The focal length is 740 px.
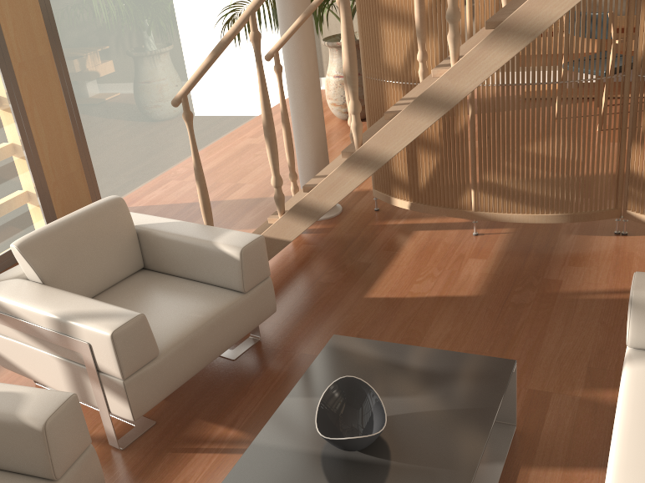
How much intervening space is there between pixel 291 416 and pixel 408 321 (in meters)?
1.18

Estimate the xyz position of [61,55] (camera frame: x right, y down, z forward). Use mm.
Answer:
(-1750, -1249, 4931)

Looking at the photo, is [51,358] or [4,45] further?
[4,45]

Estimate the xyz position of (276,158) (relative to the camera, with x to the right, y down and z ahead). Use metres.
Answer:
(-0.21, -0.37, 3.32)

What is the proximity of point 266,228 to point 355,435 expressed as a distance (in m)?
1.72

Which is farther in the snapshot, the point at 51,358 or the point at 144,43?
the point at 144,43

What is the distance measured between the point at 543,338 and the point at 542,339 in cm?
1

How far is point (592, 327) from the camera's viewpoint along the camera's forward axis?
10.8 ft

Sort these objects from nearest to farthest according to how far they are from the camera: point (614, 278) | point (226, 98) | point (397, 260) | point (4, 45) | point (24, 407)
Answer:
point (24, 407), point (614, 278), point (397, 260), point (4, 45), point (226, 98)

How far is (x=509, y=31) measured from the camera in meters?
2.67

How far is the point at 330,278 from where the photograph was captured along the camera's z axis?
13.1ft

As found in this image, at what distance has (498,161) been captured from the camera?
4.04 m

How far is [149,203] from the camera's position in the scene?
5.41 metres

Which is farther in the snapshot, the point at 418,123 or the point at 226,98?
the point at 226,98

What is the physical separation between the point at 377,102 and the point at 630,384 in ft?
8.27

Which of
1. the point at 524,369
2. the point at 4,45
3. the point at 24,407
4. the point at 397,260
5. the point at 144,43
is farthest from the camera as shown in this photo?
the point at 144,43

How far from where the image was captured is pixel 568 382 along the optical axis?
295cm

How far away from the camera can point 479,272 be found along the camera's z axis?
387 centimetres

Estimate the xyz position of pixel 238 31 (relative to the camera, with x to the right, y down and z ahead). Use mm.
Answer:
(-354, -884, 3126)

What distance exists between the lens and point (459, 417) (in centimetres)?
236

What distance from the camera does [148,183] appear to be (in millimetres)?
5833

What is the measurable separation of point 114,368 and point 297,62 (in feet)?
7.86

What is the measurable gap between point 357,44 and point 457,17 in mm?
3761
